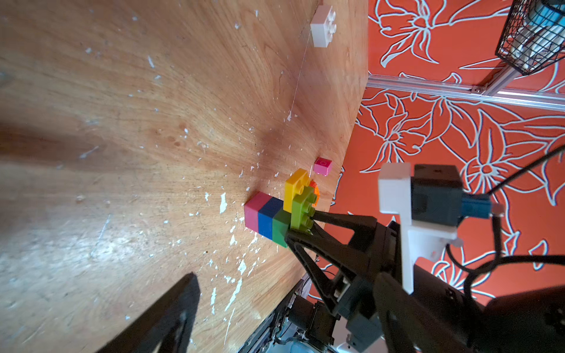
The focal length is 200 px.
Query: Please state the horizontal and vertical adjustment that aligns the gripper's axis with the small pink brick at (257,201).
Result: left 0.032 meters, then down 0.047 meters
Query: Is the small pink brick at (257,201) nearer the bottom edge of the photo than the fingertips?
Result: no
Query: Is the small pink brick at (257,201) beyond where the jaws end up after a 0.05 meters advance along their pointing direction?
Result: yes
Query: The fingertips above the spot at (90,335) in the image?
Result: yes
